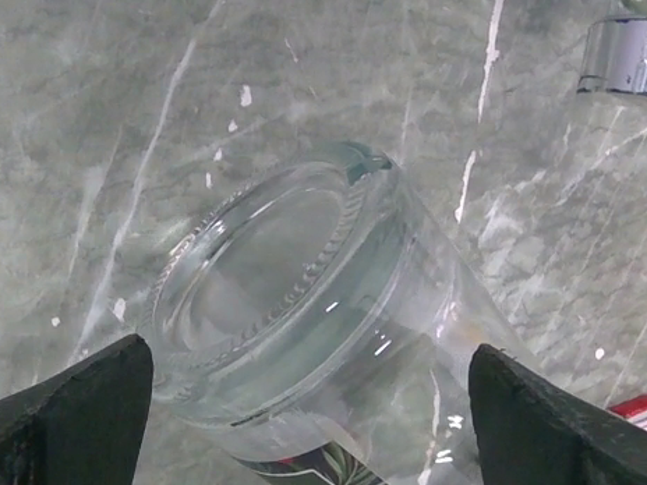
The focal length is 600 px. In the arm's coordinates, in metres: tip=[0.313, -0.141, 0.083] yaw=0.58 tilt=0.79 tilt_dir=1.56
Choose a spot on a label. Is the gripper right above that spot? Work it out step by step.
Label: at (324, 478)
Going straight down, the gripper lands at: (312, 350)
Gap right in the image: about 0.002 m
Gap up in the image: about -0.035 m
Image right, in the arm's axes = (cos(yaw), sin(yaw)) = (cos(0.58), sin(0.58)) = (0.836, 0.548)
Image up, in the arm's axes = (-sin(yaw), cos(yaw)) = (-0.548, 0.836)
Move = gap right * image right + gap up * image up = 0.002 * (0.836, 0.548) + (-0.035) * (-0.548, 0.836) = (0.021, -0.028) m
Goal = tip + move = (0.313, -0.141) + (0.021, -0.028) = (0.334, -0.169) m
Distance to move = sqrt(0.021^2 + (-0.028)^2) = 0.035 m
Lined up (within 0.02 m)? 0.035 >= 0.02, so no
